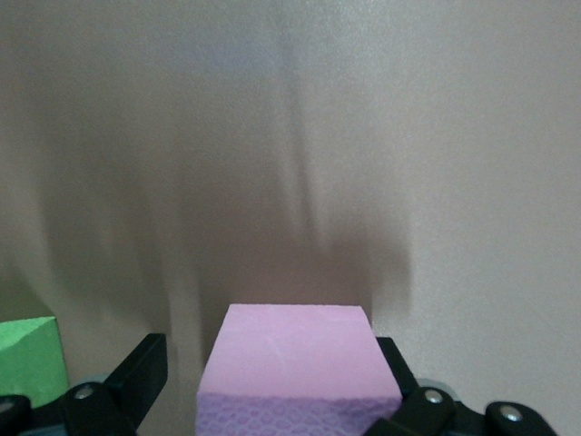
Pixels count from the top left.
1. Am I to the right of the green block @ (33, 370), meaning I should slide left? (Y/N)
Y
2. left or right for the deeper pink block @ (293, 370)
right
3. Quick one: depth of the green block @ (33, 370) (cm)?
14.7
